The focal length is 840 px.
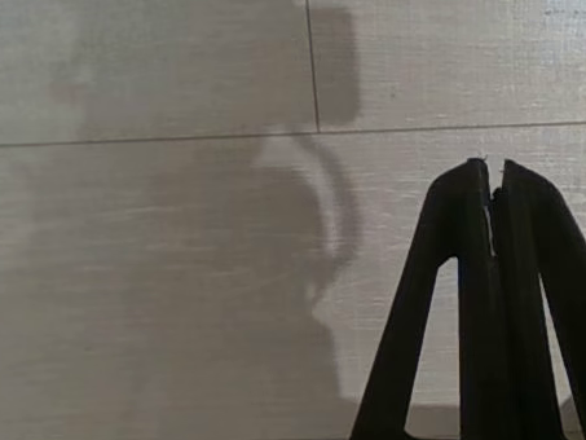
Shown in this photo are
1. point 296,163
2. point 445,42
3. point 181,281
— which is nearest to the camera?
point 445,42

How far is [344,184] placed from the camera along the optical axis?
1.547 ft

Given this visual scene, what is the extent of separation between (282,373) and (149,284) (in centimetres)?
9.6

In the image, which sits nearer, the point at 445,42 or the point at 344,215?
the point at 445,42

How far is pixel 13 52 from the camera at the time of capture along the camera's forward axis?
18.74 inches

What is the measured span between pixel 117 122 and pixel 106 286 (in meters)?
0.101

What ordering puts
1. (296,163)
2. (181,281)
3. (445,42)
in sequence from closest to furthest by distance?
(445,42) < (296,163) < (181,281)

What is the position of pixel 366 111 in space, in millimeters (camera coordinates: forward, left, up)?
(455, -41, 59)

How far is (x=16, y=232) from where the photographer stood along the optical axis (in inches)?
20.28

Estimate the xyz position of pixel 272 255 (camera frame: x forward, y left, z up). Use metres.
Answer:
(0.494, 0.010, -0.020)

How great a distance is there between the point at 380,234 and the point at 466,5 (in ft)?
0.444

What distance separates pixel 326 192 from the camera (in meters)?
0.475

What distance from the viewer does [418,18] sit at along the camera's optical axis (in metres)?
0.433

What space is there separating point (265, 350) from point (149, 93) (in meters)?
0.165

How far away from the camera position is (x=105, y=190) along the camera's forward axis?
497mm

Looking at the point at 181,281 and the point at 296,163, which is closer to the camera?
the point at 296,163

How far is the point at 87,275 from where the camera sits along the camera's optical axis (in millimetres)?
518

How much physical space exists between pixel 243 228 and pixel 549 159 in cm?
17.6

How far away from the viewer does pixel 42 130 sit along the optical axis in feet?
1.606

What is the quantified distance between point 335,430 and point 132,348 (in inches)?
5.28

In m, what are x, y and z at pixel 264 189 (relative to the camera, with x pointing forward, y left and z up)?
(0.480, 0.014, 0.017)

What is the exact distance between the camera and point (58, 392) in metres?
0.551
